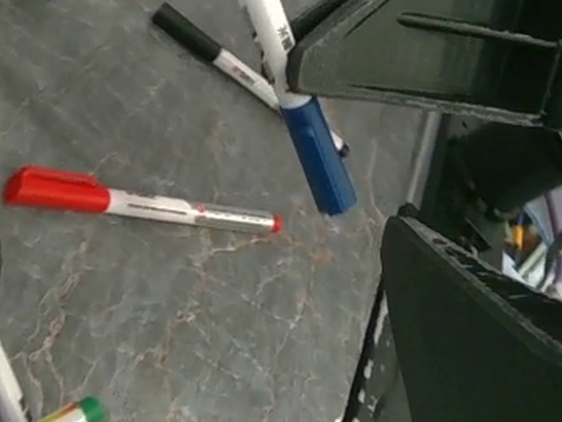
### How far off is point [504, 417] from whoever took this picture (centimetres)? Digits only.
10.0

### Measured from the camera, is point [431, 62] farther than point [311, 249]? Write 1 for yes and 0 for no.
0

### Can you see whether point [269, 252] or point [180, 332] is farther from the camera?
point [269, 252]

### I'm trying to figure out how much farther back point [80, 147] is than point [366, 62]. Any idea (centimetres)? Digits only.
10.0

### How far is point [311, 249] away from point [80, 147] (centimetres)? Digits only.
13.6

